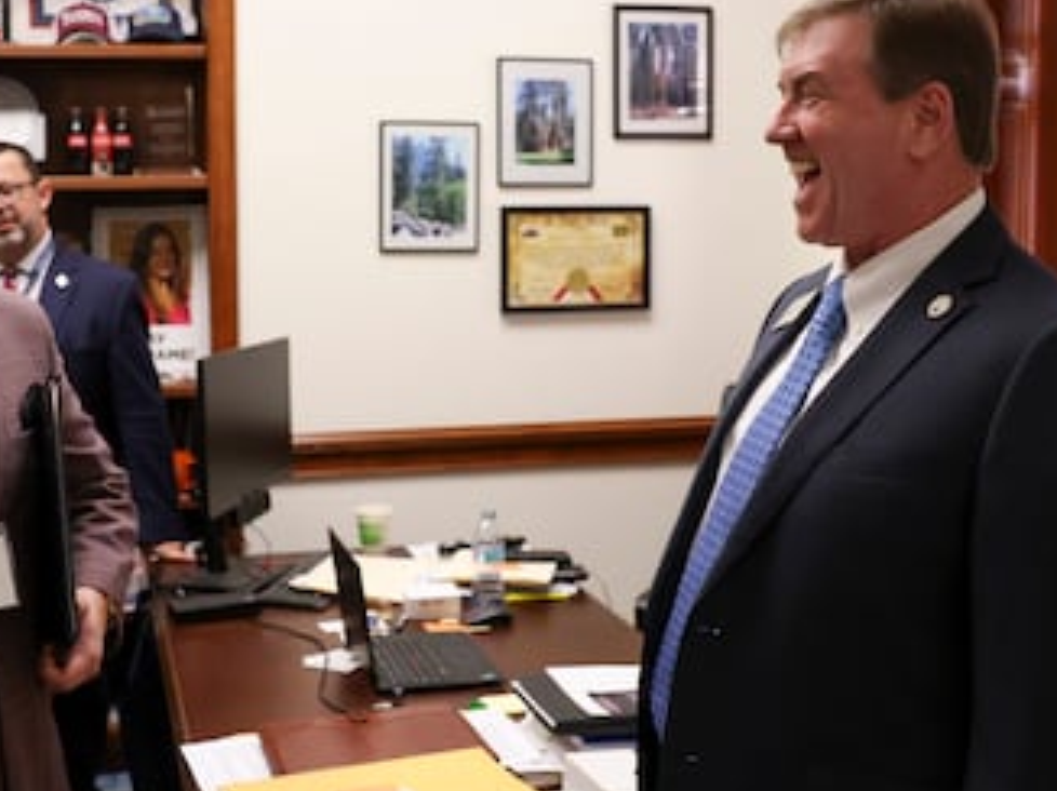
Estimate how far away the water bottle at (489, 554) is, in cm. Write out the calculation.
Opposite edges: (489, 509), (489, 598)
Physical size ≈ 20.4 cm
Size in the image = 598 − 509 = 89 px
Focal length ≈ 1470 px
Depth = focal length × physical size / size in the image = 1470 × 20.4 / 89 = 336.9 cm
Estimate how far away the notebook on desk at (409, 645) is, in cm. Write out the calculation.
Opposite edges: (329, 552), (501, 681)
Physical size ≈ 37.8 cm
Size in the image = √((501 − 329)² + (681 − 552)²) = 215 px
Depth = focal length × physical size / size in the image = 1470 × 37.8 / 215 = 258.4 cm
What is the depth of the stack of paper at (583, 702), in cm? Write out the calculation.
Opposite edges: (514, 691), (639, 692)
Physical size ≈ 19.1 cm
Size in the image = √((639 − 514)² + (692 − 691)²) = 125 px
Depth = focal length × physical size / size in the image = 1470 × 19.1 / 125 = 224.6 cm
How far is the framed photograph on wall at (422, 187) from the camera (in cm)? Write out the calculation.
Opposite edges: (427, 120), (427, 253)
Physical size ≈ 39.3 cm
Size in the image = 253 − 120 = 133 px
Depth = focal length × physical size / size in the image = 1470 × 39.3 / 133 = 434.4 cm
